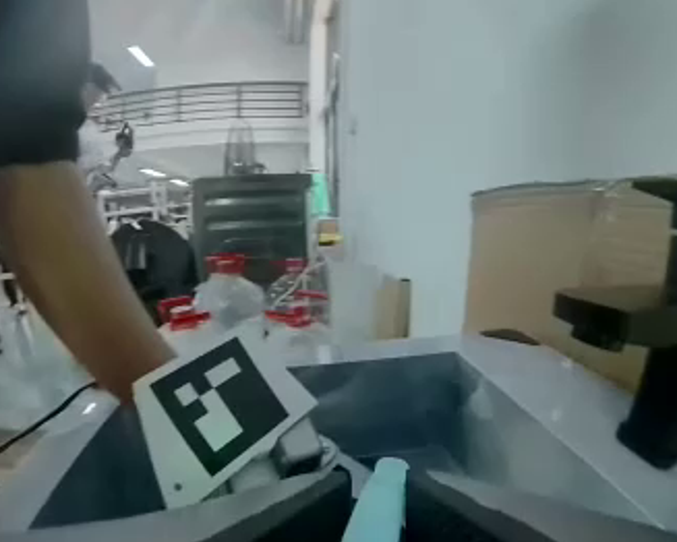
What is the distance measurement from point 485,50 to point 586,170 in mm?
369

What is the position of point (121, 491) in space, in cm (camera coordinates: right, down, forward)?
(-19.4, 17.9, 20.4)

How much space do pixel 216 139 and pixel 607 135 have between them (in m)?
6.013

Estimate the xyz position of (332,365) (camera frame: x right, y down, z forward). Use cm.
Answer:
(-0.8, 10.1, 32.6)

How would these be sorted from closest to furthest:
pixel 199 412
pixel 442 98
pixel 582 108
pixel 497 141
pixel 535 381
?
pixel 199 412 → pixel 535 381 → pixel 582 108 → pixel 497 141 → pixel 442 98

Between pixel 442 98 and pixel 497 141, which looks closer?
pixel 497 141

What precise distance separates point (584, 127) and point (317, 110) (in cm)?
559.3

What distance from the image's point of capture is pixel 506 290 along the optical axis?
47.5 cm

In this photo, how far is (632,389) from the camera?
0.214m

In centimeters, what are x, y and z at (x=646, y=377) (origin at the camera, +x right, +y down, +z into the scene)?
(20.2, 6.4, 13.9)

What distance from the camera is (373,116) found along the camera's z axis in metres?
1.397

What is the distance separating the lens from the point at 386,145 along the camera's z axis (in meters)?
1.224

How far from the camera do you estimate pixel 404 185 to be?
3.386 feet

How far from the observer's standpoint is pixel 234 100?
532.6cm

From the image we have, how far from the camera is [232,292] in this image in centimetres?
112.4

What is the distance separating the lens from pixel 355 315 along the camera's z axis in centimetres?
121.1

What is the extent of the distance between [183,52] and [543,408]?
6765 millimetres

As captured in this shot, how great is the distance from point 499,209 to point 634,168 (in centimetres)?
25.3

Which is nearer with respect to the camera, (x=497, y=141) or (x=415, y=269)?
(x=497, y=141)

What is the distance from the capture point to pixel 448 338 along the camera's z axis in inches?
15.15

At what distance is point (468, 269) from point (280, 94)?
6126 millimetres

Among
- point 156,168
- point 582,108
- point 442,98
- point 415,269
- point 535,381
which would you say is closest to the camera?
point 535,381

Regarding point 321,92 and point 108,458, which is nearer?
point 108,458
